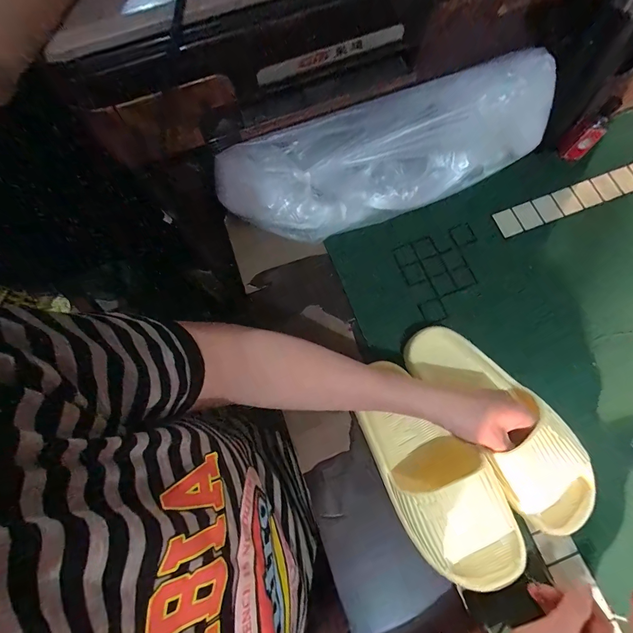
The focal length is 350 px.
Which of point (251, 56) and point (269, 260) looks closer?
point (251, 56)

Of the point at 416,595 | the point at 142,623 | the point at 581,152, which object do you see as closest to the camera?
the point at 142,623

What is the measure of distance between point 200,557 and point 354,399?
198mm

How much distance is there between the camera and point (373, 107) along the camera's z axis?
41.4cm

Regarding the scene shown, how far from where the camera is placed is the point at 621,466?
1.341 feet

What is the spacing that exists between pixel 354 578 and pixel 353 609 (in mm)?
27

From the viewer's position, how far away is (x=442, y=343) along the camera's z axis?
0.424 meters

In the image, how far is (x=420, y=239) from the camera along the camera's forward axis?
1.625ft

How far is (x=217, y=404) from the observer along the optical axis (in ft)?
1.148

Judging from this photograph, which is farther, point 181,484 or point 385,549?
point 385,549

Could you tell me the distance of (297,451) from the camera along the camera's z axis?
41.5 cm

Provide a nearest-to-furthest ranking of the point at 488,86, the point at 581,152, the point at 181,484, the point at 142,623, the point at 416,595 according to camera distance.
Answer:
the point at 142,623
the point at 181,484
the point at 416,595
the point at 488,86
the point at 581,152

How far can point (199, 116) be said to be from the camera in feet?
1.156

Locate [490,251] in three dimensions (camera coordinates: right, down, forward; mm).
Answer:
(243, -92, 487)

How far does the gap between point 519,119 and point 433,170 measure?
11.6 centimetres

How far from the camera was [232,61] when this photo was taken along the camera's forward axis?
31.2cm

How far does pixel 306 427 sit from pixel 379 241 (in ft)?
0.884

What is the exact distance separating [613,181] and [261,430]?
61.5 centimetres

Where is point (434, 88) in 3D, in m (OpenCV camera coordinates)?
(0.140, -0.270, 0.412)

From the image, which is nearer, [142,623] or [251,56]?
[142,623]

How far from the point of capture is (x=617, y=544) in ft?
1.263

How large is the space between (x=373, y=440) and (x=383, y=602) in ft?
0.550

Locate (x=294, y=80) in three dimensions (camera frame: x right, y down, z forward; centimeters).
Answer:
(-2.2, -23.4, 34.4)
